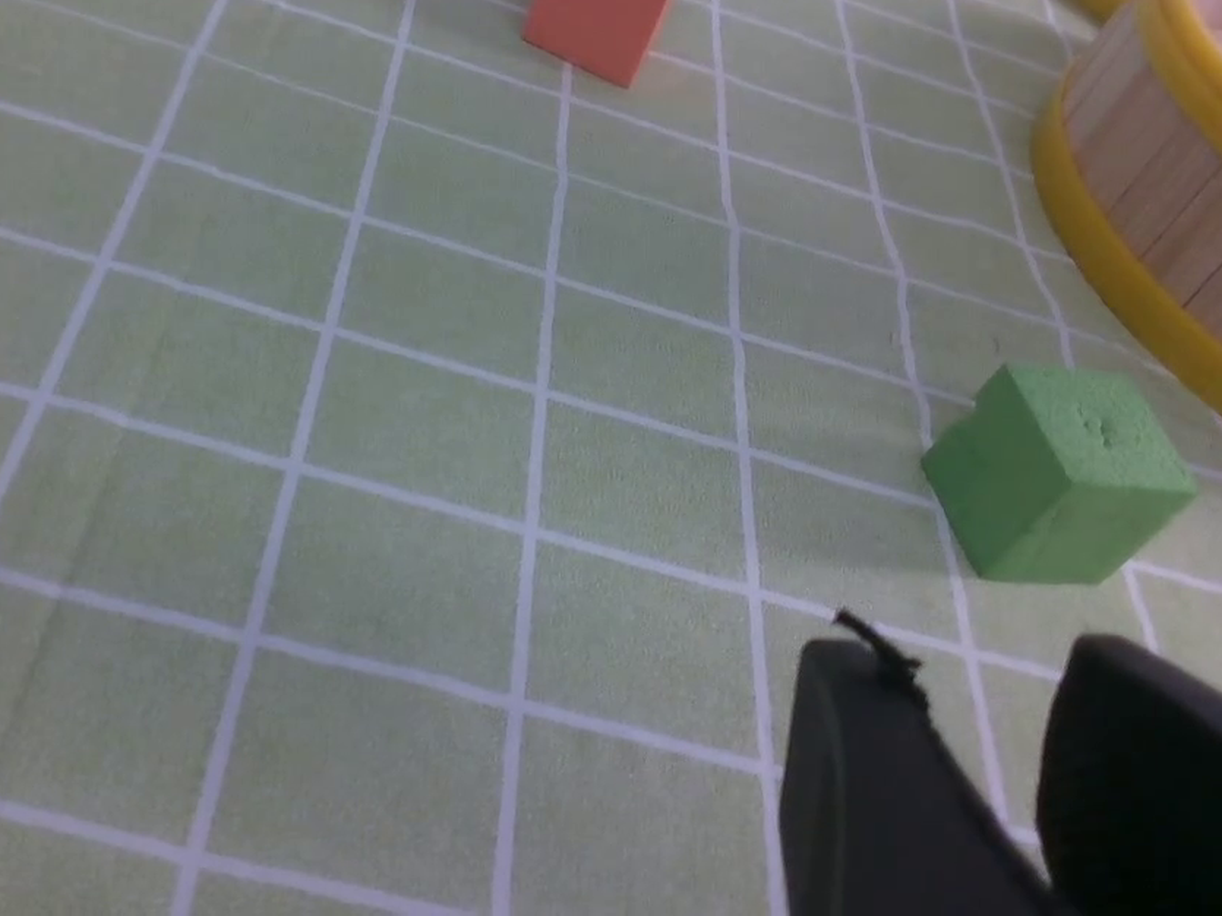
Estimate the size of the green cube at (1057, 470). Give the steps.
Physical span ≈ 4.9 cm
Edge pixels: (956, 538), (1150, 408)
Apparent span = √((1150 − 956)² + (538 − 408)²) = 234 px
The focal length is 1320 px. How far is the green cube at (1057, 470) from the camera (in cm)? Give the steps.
Depth = focal length × physical span ÷ apparent span = 1320 × 4.9 ÷ 234 = 27.6 cm
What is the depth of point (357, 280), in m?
0.29
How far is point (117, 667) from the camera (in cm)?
21.3
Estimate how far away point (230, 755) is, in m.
0.21
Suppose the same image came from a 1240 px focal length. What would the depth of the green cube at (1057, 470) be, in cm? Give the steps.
Depth = focal length × physical span ÷ apparent span = 1240 × 4.9 ÷ 234 = 26.0 cm
